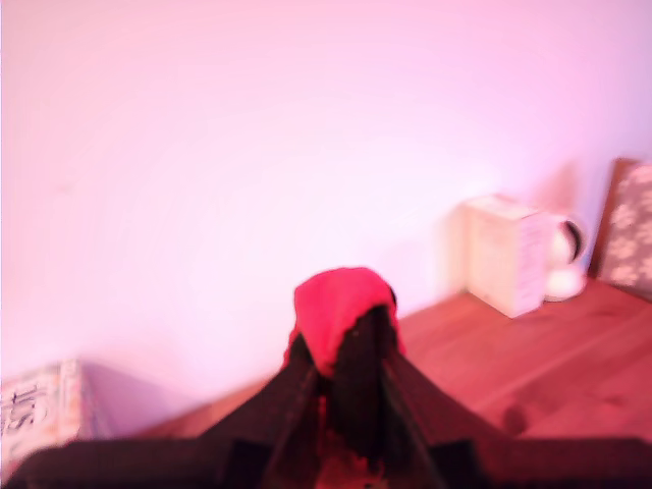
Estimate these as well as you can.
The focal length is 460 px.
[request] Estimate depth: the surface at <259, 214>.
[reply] 19.3 in
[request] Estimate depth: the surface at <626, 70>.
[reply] 25.6 in
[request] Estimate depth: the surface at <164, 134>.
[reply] 16.5 in
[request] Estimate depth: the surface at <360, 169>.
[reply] 20.6 in
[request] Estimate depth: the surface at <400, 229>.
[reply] 23.1 in
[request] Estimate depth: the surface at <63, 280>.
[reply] 17.0 in
